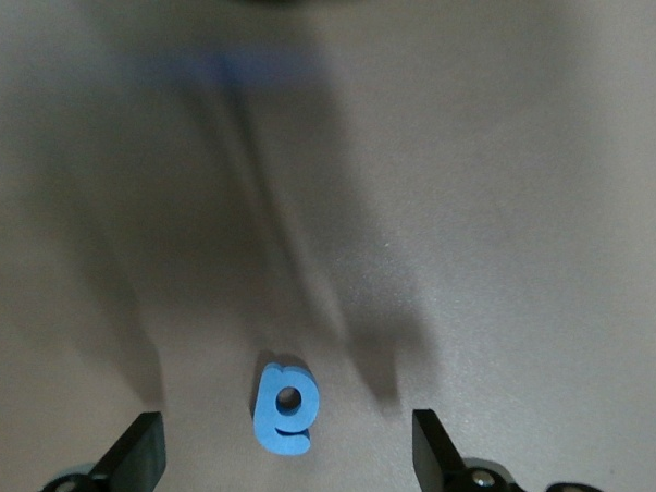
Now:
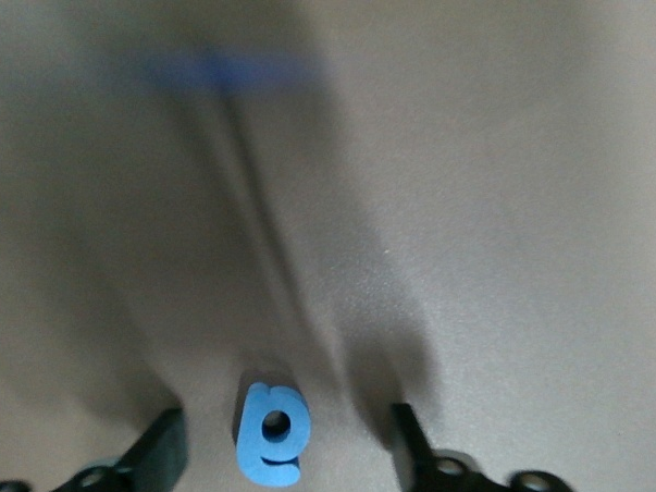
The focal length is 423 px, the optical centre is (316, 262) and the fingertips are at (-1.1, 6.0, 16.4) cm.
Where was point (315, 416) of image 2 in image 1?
[323, 393]
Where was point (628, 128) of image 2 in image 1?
[608, 130]
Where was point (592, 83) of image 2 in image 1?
[574, 89]
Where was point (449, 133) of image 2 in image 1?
[443, 137]
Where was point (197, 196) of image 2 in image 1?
[203, 187]
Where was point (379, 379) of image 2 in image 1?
[381, 361]
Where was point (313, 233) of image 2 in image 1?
[319, 227]
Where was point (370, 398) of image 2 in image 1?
[373, 378]
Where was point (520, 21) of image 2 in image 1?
[506, 35]
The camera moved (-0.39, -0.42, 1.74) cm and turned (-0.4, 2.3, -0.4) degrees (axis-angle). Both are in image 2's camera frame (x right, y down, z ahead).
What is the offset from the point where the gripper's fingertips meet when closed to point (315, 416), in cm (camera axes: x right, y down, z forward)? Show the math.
Match in image 1: (323, 393)
Lens distortion: small
Corrected for the turn = (323, 393) rotated by (0.4, -2.3, 0.4) degrees = (305, 390)
Parallax in y = 390 - 416 = -26 px
Pixels from centre = 390 - 262 = 128 px
Depth = (focal length · move down - pixels from centre · move ahead) / parallax = (423 · (-0.42) - 128 · 1.74) / (-26) = (-177.66 - 222.72) / (-26) = -400.38 / (-26) = 15.4 cm
Right of the camera = (x - centre x) · depth / focal length = (315 - 316) · 15.4 / 423 = 0.0 cm
Down from the camera = (y - centre y) · depth / focal length = (416 - 262) · 15.4 / 423 = 5.6 cm
Offset = (right, down, depth) - fingertips = (0.0, 5.6, 15.4) - (-1.1, 6.0, 16.4) = (1.1, -0.4, -1.0) cm
Between the fingers? yes
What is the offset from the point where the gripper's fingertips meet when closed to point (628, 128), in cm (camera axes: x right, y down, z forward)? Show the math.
Match in image 1: (608, 130)
Lens distortion: small
Corrected for the turn = (608, 130) rotated by (0.4, -2.3, 0.4) degrees = (585, 132)
Parallax in x = 585 - 628 = -43 px
Pixels from centre = 585 - 316 = 269 px
Depth = (focal length · move right - pixels from centre · move ahead) / parallax = (423 · (-0.39) - 269 · 1.74) / (-43) = (-164.97 - 468.06) / (-43) = -633.03 / (-43) = 14.7 cm
Right of the camera ≈ 11.0 cm
Down from the camera ≈ -4.7 cm
Offset = (right, down, depth) - fingertips = (11.0, -4.7, 14.7) - (-1.1, 6.0, 16.4) = (12.1, -10.7, -1.7) cm
Between the fingers? no
